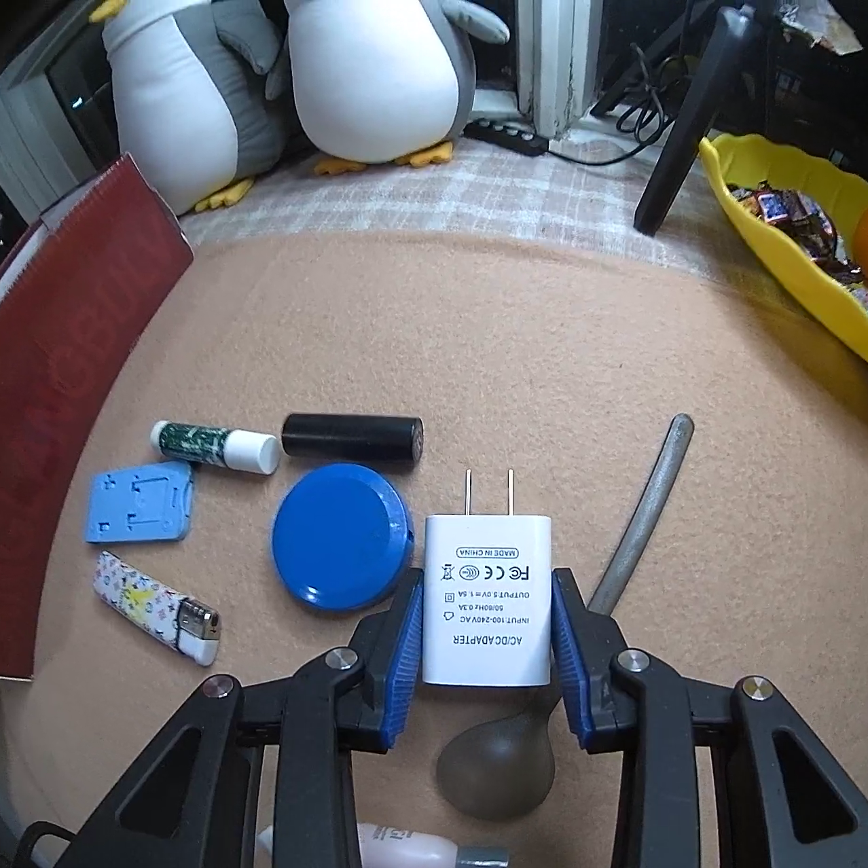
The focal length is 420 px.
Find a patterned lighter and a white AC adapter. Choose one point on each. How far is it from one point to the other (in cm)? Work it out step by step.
Patterned lighter: at (157, 608), depth ≈ 12.2 cm
White AC adapter: at (487, 604), depth ≈ 10.8 cm
Offset in the image plane ≈ 13.2 cm
Depth offset = 12.2 − 10.8 = 1.4 cm
Straight-line distance = √(offset in the image plane² + depth offset²) = √(13.2² + 1.4²) = 13.3 cm
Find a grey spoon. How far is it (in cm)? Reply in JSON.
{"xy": [648, 509], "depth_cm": 13.9}
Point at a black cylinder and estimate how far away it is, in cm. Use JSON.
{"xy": [352, 438], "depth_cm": 13.9}
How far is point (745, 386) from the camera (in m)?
0.157
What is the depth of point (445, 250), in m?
0.191
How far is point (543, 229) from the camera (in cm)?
19.5
